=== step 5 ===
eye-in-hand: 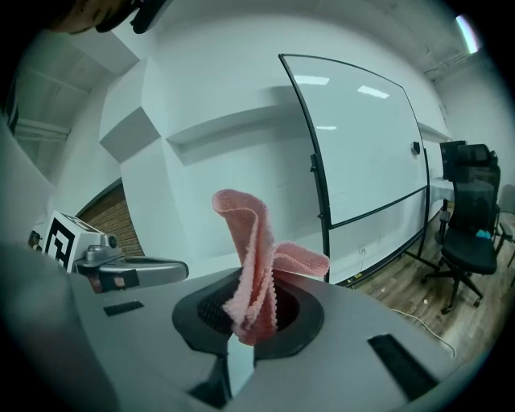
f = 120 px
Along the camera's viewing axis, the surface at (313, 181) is 0.746 meters out.
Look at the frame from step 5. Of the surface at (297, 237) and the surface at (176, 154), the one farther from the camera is the surface at (297, 237).
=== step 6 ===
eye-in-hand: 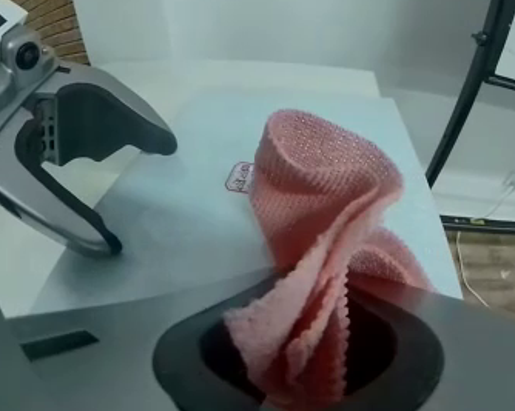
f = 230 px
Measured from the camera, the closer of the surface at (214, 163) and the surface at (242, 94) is the surface at (214, 163).
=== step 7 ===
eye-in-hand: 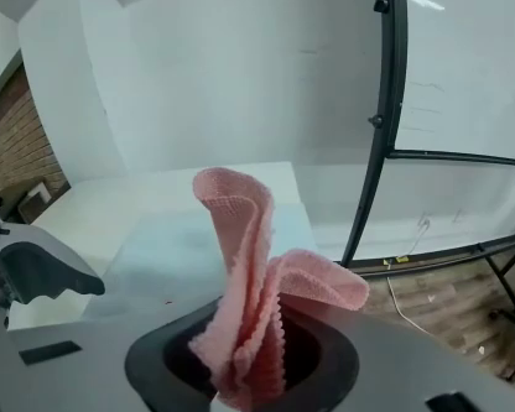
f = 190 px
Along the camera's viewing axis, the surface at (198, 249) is 0.197 meters out.
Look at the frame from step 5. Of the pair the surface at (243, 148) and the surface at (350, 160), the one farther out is the surface at (243, 148).
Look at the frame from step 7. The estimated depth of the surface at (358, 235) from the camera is 0.442 meters.
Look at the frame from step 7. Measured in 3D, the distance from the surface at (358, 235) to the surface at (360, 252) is 0.612 meters.
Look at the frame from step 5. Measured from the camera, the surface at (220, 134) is 0.681 meters away.
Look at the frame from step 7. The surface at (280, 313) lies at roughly 0.084 meters from the camera.
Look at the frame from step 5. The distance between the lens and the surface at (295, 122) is 0.683 meters.
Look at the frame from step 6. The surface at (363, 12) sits 0.417 meters from the camera.
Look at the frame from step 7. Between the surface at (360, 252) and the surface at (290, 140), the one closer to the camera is the surface at (290, 140).
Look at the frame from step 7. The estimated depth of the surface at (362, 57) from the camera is 0.424 meters.
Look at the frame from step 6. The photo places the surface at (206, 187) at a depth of 0.165 meters.
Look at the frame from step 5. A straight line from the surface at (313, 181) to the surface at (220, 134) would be 0.675 meters long.
